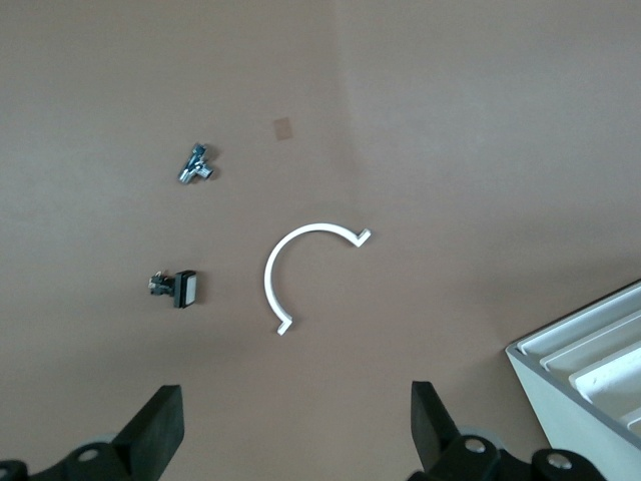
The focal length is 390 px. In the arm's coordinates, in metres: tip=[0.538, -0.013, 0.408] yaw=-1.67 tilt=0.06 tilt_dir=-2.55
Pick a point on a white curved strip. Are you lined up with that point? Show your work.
White curved strip: at (359, 239)
Spot straight below the gripper: (306, 250)
Offset right in the image ≈ 0.076 m
Offset up in the image ≈ 0.016 m
Image right, in the arm's axes = (cos(yaw), sin(yaw)) = (cos(-1.67), sin(-1.67)) = (-0.099, -0.995)
Image up, in the arm's axes = (-sin(yaw), cos(yaw)) = (0.995, -0.099)
Move = offset right × image right + offset up × image up = 0.076 × (-0.099, -0.995) + 0.016 × (0.995, -0.099) = (0.008, -0.077) m
Goal = tip + move = (0.538, -0.013) + (0.008, -0.077) = (0.546, -0.090) m
Length of the move = √(0.008² + (-0.077)²) = 0.077 m
Lined up (within 0.02 m)? 0.077 ≥ 0.02, so no
